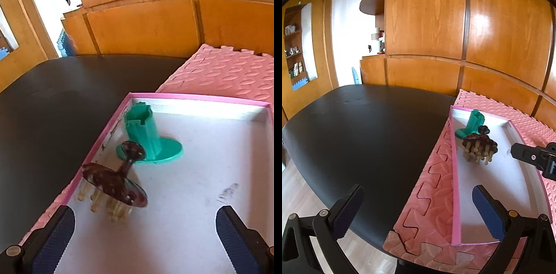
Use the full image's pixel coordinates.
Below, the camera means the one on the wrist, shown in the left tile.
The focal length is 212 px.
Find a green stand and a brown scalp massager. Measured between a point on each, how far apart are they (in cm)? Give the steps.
Green stand: at (146, 136), depth ≈ 20.2 cm
Brown scalp massager: at (115, 187), depth ≈ 15.9 cm
Offset in the image plane ≈ 4.8 cm
Depth offset = 20.2 - 15.9 = 4.3 cm
Straight-line distance = √(offset in the image plane² + depth offset²) = √(4.8² + 4.3²) = 6.4 cm
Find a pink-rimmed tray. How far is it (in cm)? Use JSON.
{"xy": [272, 149], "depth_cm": 18.5}
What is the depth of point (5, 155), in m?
0.374
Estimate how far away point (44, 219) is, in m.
0.212
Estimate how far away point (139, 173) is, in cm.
22.5
